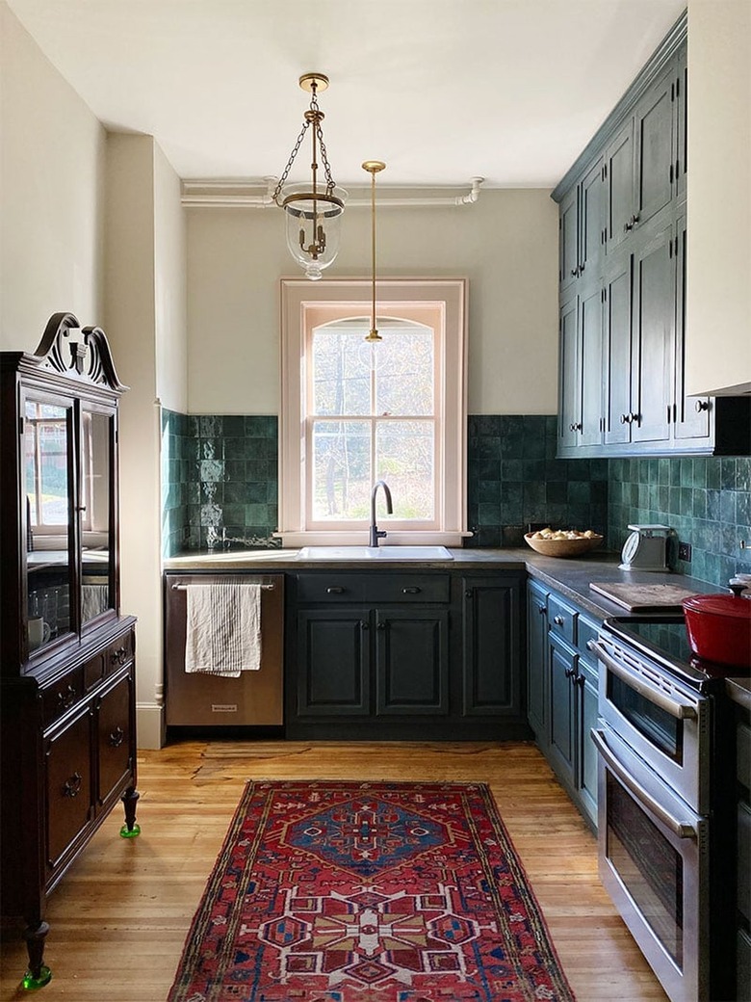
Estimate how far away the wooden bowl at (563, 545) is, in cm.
372.1
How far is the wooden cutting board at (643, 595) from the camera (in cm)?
260.4
